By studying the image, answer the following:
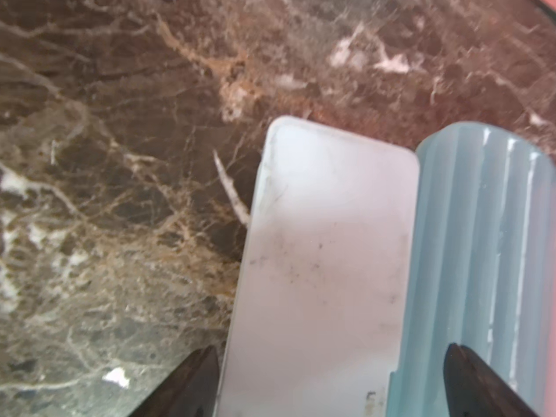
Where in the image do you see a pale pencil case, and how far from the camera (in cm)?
(328, 246), 10.4 cm

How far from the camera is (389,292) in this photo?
0.341ft

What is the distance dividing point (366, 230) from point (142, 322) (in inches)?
3.58

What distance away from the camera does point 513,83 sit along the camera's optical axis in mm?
152

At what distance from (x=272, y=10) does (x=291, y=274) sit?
0.372ft

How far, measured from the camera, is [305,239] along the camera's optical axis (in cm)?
10.3

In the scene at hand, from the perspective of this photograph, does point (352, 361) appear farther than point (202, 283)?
No

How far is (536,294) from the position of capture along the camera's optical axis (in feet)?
0.40

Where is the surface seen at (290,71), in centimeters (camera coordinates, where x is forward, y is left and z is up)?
(13.6, -0.7, 6.0)

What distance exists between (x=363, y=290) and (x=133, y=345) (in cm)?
8.8

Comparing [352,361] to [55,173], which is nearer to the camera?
[352,361]

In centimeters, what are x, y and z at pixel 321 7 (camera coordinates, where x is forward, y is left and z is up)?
(14.1, -2.2, 9.2)

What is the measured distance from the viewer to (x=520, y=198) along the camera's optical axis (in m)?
0.12

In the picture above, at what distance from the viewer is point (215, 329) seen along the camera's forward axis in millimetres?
126

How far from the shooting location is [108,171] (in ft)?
0.41

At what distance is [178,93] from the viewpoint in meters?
0.13

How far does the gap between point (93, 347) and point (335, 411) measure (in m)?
0.09
